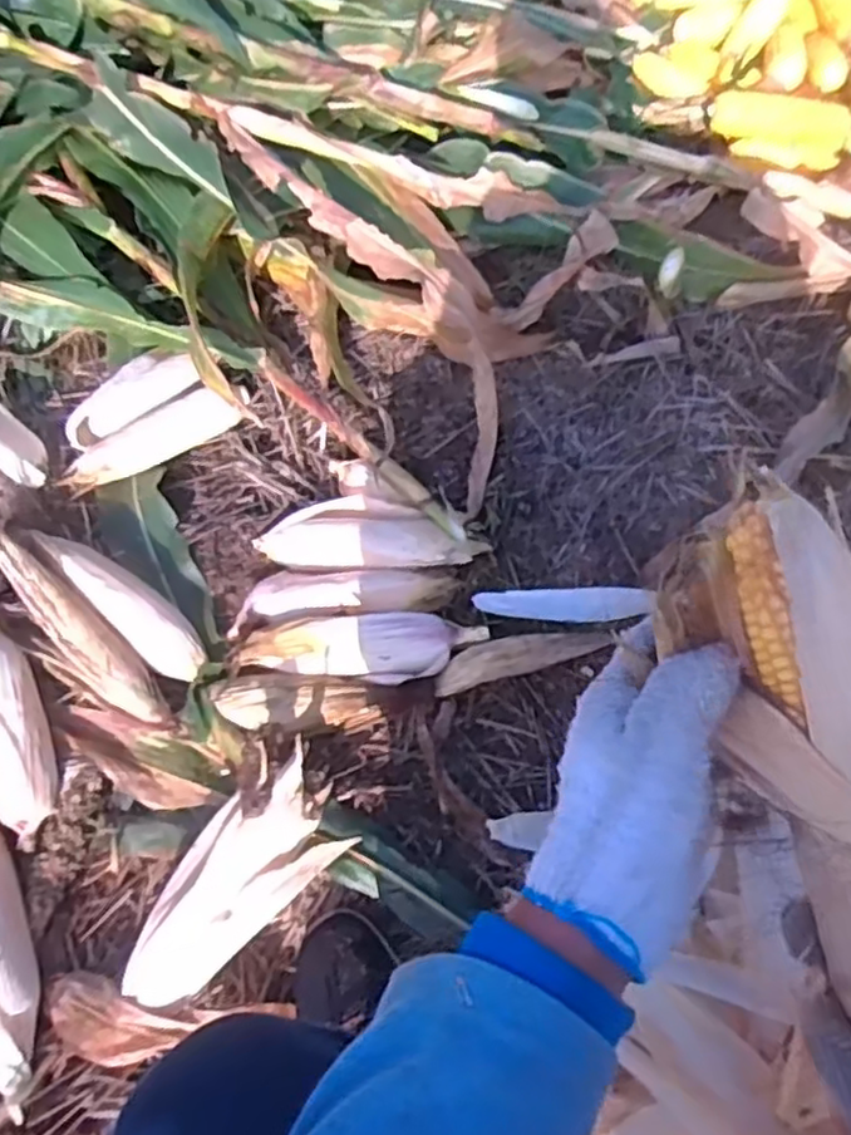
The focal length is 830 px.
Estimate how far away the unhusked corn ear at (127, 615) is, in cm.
88.5
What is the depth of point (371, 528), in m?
0.898
